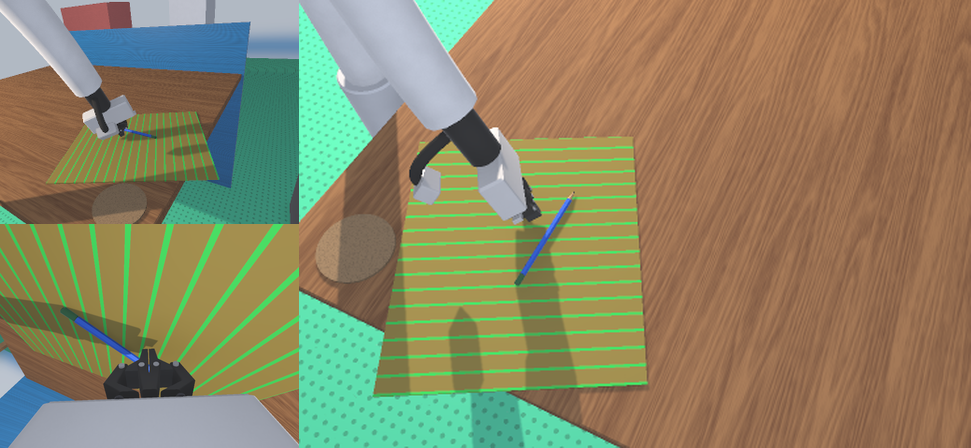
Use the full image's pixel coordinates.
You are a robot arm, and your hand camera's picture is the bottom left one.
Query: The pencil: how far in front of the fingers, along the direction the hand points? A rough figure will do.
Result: About 14 mm
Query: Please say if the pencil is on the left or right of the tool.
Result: Left
